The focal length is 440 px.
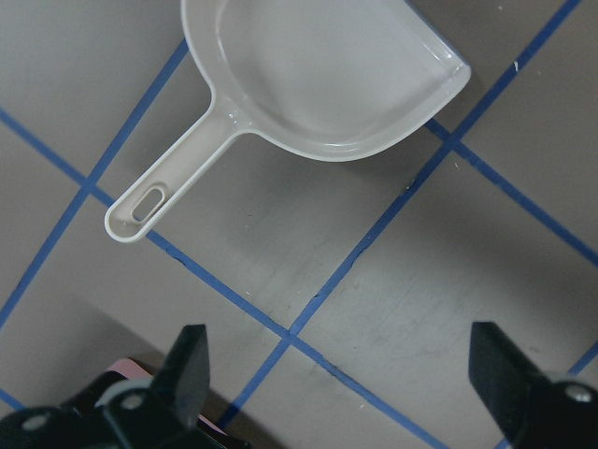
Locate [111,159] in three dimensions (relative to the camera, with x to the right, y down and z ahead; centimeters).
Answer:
(-18.0, -5.9, 40.3)

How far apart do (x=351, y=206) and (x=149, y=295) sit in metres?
0.21

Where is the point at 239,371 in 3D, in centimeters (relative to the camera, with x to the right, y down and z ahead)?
(-6.6, 14.7, 43.2)

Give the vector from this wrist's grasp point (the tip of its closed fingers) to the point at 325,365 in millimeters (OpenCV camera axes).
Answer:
(7, 100, 268)

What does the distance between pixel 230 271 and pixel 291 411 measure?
0.505ft

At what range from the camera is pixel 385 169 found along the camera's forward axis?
1.293ft

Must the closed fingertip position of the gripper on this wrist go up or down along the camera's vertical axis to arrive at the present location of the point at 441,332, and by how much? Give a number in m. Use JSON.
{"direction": "down", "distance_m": 0.065}

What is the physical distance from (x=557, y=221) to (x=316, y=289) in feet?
0.75

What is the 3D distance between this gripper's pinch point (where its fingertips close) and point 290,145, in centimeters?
23.1

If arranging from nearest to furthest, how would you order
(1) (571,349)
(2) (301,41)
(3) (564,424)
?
(3) (564,424) < (2) (301,41) < (1) (571,349)

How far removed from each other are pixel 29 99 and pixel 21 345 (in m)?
0.24

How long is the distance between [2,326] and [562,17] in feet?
1.95

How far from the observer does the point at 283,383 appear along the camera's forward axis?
1.417 feet

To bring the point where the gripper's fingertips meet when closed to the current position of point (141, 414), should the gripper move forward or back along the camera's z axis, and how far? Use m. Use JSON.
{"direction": "back", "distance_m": 0.067}

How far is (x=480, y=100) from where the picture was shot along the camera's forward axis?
381mm

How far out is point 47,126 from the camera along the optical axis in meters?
0.40

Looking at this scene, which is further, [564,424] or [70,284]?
[70,284]

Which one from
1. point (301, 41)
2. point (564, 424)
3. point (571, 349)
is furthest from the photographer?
point (571, 349)

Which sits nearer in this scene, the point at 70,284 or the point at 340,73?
the point at 340,73

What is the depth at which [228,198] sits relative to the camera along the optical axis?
404 mm

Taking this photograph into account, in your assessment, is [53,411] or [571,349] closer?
[53,411]

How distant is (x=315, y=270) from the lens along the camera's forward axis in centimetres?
41.2

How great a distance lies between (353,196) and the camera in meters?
0.40

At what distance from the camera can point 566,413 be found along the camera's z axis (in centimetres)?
9.0

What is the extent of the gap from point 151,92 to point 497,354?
0.36 meters

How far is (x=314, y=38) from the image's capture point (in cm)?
37.4

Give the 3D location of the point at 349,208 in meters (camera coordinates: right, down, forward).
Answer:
(0.040, -0.014, 0.401)
